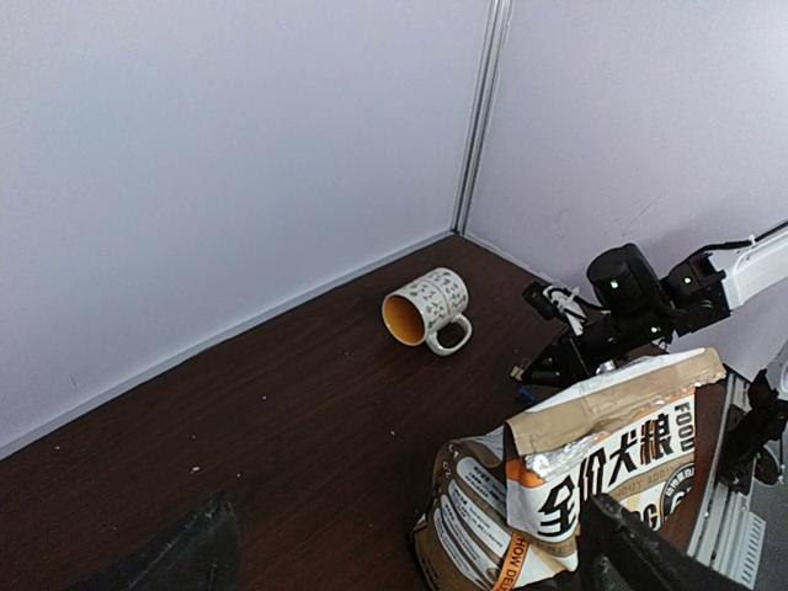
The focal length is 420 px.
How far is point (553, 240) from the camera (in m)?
0.867
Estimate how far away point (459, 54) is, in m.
0.720
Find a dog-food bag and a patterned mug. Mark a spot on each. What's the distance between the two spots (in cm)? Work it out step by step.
Dog-food bag: at (496, 530), depth ~ 26.5 cm
Patterned mug: at (431, 302), depth ~ 61.1 cm
Offset in the image plane ~ 17.0 cm
Depth offset = 61.1 - 26.5 = 34.6 cm
Total distance = sqrt(offset in the image plane**2 + depth offset**2) = sqrt(17.0**2 + 34.6**2) = 38.6 cm
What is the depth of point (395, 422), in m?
0.528
